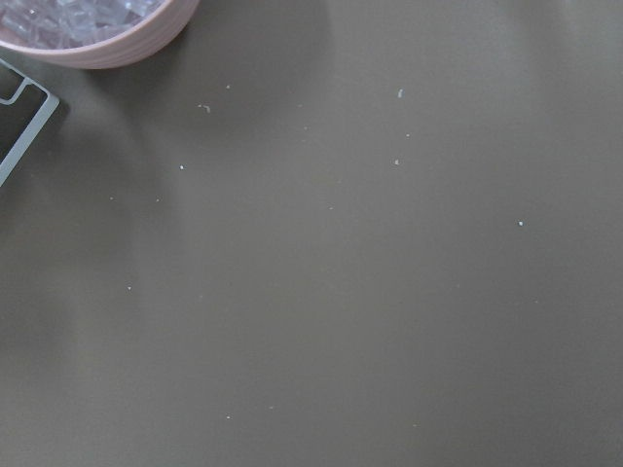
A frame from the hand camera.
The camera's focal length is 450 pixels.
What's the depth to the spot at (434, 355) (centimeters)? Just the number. 36.7
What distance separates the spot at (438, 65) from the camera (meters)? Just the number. 0.380
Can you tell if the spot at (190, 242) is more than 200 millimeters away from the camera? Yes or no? yes
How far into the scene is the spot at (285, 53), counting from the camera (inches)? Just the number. 15.0
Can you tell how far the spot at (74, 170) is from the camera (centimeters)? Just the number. 38.0
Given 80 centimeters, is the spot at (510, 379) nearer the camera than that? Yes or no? yes
